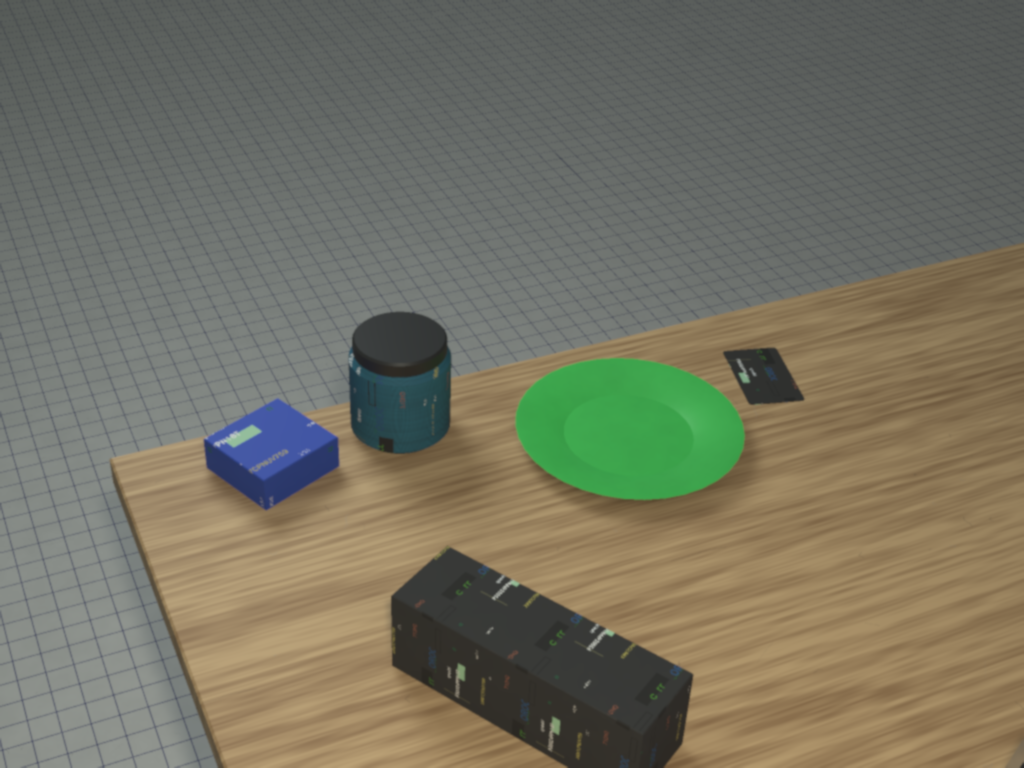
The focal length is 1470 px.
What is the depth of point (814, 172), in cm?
363.0
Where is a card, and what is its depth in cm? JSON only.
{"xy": [763, 376], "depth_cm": 138.5}
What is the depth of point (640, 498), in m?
1.216
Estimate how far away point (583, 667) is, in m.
0.985
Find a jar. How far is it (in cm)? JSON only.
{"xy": [400, 382], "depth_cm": 122.4}
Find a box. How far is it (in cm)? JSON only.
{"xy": [537, 667], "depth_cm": 98.4}
